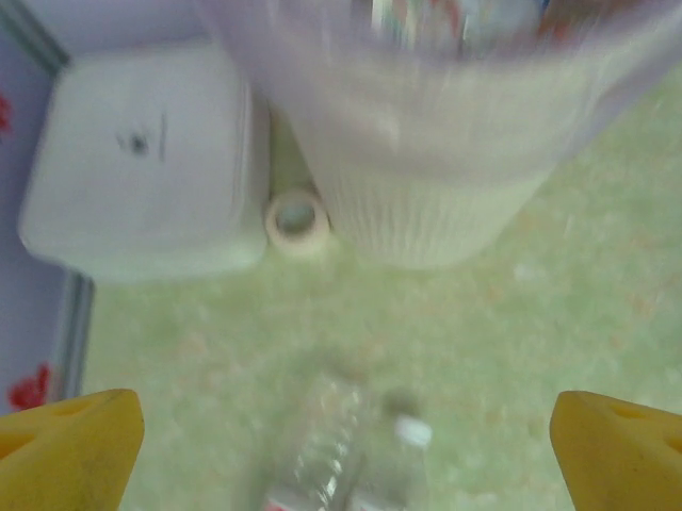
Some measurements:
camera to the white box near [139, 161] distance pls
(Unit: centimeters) 42.3 cm
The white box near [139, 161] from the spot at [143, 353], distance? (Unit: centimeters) 20.2 cm
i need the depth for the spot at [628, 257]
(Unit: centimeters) 43.5 cm
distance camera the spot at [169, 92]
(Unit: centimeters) 45.4 cm
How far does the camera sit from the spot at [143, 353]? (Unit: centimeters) 44.3 cm
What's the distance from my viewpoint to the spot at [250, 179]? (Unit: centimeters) 42.1 cm
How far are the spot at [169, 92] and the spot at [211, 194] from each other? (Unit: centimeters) 14.5 cm
